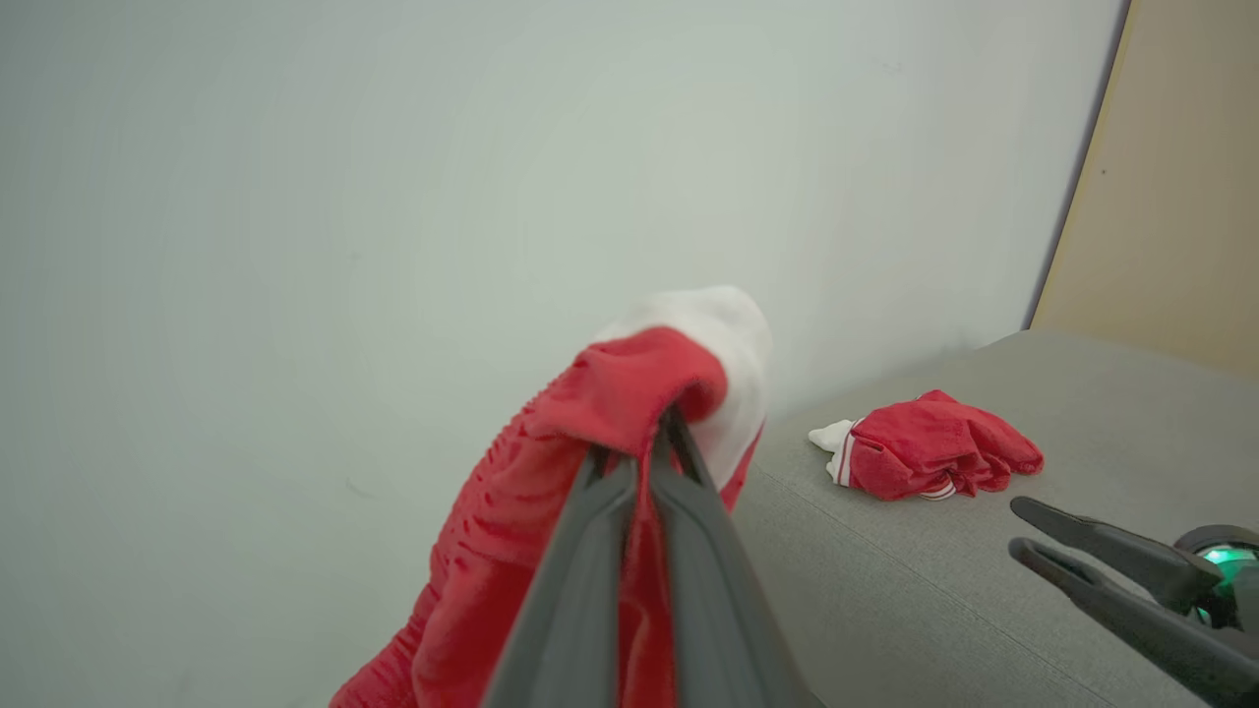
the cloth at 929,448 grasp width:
11 centimeters
